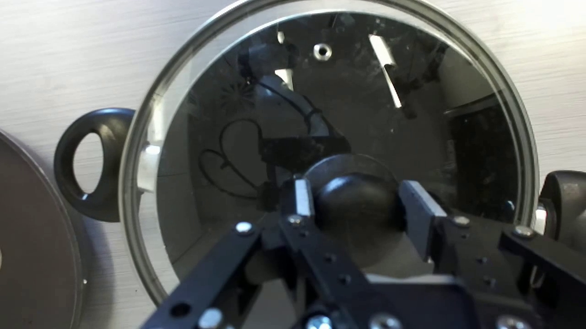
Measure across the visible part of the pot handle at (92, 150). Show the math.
Real span ≈ 7.5 cm
Edge pixels: (83, 215), (98, 110)
Apparent span = √((98 − 83)² + (215 − 110)²) = 106 px
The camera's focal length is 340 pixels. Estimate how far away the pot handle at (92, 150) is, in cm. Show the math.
Depth = focal length × real span / apparent span = 340 × 7.5 / 106 = 24.1 cm
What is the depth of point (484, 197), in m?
0.211
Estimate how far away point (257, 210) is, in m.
0.208
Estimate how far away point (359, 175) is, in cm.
16.1
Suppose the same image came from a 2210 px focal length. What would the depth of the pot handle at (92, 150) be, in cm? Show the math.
Depth = focal length × real span / apparent span = 2210 × 7.5 / 106 = 156.4 cm
